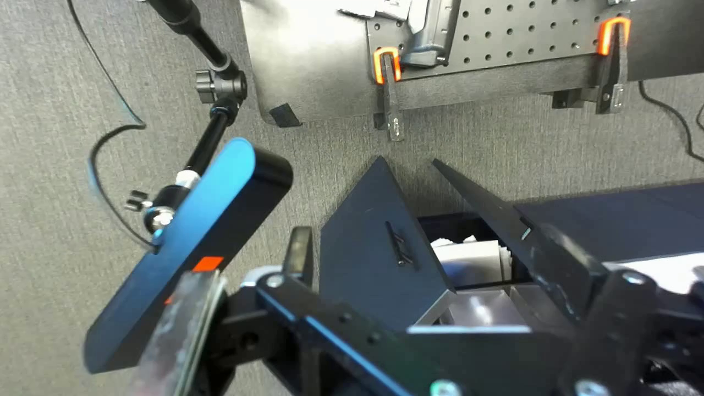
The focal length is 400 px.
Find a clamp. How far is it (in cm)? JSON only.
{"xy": [387, 62], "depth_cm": 47.3}
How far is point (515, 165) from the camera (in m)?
1.360
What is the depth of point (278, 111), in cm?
51.9
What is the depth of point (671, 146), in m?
1.366
